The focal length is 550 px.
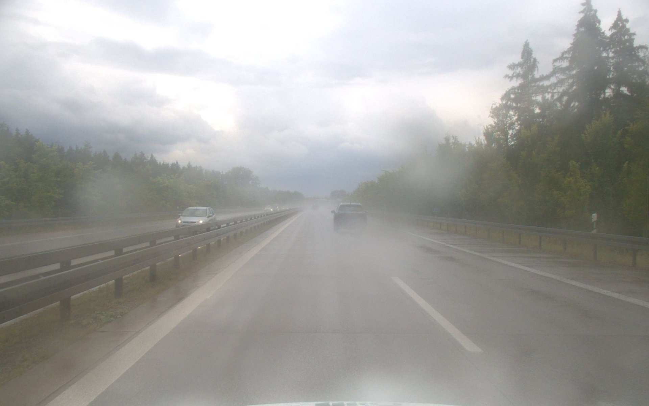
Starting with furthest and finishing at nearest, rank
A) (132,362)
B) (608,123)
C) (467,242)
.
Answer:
(467,242) > (608,123) > (132,362)

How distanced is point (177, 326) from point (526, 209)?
27.6m

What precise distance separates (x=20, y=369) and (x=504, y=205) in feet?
101

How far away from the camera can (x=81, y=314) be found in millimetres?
7789

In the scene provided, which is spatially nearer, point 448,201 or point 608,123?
point 608,123

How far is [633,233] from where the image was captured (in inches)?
633

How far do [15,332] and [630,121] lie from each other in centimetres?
2057

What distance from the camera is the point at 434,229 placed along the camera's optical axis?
41.7 meters

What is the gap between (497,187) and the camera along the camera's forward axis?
113 feet

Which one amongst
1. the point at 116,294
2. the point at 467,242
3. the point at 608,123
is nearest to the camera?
the point at 116,294

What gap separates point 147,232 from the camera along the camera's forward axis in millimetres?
10524

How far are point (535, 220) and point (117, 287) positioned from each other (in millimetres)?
25413

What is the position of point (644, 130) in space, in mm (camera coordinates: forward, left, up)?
(20114, -11588, 2449)

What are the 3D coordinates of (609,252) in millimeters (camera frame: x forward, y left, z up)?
(16430, -8432, -1513)

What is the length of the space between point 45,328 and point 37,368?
76.5 inches

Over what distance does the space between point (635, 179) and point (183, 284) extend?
1688 centimetres

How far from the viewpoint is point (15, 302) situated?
5.30 meters

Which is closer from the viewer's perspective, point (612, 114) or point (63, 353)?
point (63, 353)

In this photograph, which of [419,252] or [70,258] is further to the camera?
[419,252]

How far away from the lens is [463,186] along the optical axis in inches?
1627

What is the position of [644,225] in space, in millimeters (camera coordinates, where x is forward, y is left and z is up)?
(19878, -11468, -910)

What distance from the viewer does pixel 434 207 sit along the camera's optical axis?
41.6 meters

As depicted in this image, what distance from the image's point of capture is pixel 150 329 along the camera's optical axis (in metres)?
6.57
